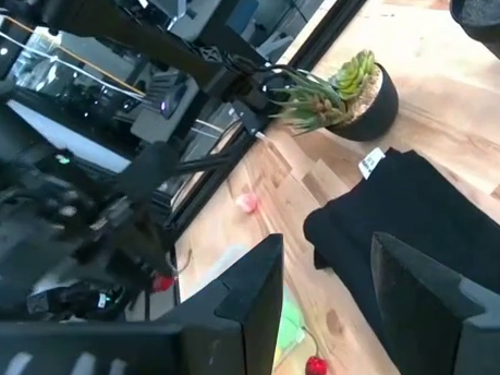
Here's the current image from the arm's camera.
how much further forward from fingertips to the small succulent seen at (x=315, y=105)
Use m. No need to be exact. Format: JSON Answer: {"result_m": 0.33}
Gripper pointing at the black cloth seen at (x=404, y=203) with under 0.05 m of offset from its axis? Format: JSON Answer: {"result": false}
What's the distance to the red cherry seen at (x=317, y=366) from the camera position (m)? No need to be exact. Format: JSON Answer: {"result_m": 0.35}
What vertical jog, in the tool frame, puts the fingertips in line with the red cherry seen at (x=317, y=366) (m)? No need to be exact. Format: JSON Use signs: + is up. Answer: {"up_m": -0.23}
